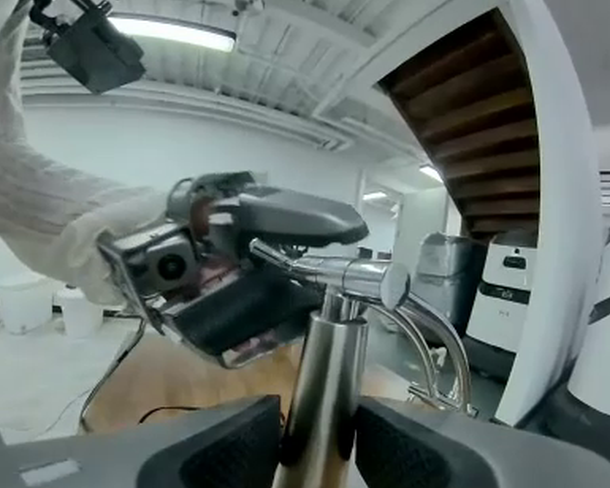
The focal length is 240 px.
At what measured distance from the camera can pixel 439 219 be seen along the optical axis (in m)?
3.062

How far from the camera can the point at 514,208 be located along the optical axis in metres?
1.939

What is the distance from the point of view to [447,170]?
2294 mm

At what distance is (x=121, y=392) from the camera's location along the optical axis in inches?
11.91

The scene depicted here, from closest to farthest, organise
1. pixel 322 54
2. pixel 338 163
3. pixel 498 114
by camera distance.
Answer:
pixel 498 114 → pixel 322 54 → pixel 338 163

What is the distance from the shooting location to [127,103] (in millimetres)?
2258

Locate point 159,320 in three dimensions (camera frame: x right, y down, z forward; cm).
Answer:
(-9.6, 4.8, 13.9)

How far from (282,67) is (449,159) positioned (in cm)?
187.1

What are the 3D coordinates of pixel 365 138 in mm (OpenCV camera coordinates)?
(743, -1343, 2884)

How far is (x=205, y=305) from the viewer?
12.9 centimetres

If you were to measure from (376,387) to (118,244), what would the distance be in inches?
19.14

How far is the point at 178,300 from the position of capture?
13.4 cm

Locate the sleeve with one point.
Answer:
(15, 165)

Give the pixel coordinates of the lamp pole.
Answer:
[311, 446]

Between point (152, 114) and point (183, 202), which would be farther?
point (152, 114)

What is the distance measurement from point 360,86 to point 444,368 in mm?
2401

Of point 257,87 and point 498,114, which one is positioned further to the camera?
point 257,87

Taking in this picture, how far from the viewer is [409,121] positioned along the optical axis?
2065mm

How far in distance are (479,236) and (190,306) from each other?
3173 millimetres
